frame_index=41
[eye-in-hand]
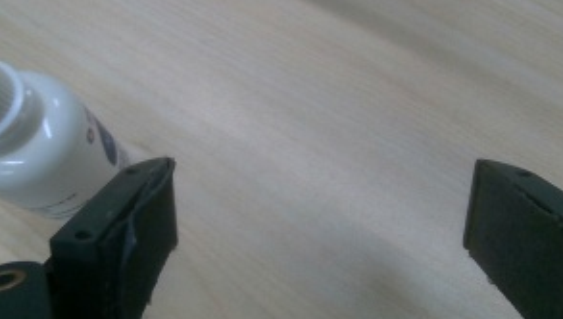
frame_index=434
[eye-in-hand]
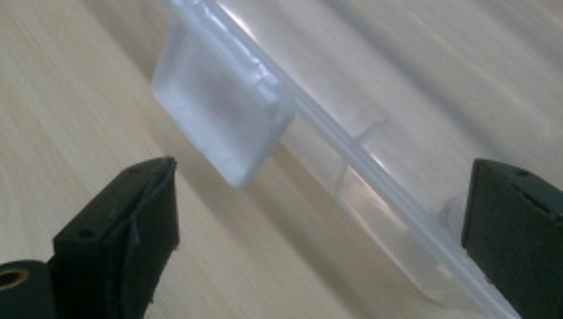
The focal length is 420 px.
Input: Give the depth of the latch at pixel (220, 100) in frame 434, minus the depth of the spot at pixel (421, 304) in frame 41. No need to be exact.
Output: 5 cm
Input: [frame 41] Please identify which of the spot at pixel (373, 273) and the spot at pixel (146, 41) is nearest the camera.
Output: The spot at pixel (373, 273)
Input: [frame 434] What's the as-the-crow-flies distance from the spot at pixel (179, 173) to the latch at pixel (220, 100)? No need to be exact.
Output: 8 cm
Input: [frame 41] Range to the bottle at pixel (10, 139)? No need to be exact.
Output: 9 cm
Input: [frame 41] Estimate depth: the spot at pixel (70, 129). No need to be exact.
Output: 9 cm
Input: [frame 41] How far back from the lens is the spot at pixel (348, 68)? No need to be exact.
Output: 16 cm
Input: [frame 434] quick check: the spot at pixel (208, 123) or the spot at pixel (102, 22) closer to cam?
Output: The spot at pixel (208, 123)
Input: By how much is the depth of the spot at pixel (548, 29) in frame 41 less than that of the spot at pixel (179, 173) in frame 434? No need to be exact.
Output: 8 cm
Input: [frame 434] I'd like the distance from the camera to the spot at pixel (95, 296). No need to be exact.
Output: 7 cm
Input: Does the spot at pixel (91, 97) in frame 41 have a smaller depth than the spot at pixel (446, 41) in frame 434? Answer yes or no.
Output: Yes
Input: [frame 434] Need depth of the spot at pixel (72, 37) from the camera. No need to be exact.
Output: 27 cm
